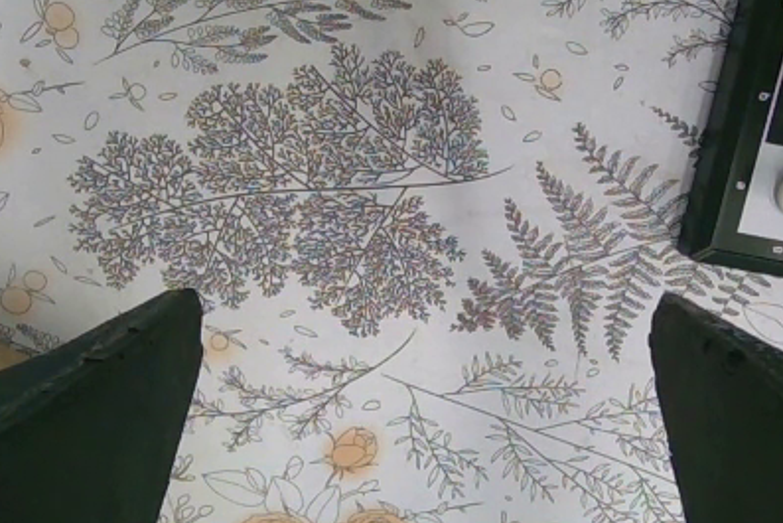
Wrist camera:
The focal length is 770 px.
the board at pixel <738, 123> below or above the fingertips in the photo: Above.
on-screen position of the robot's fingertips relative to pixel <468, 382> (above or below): Above.
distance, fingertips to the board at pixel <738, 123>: 168 mm.
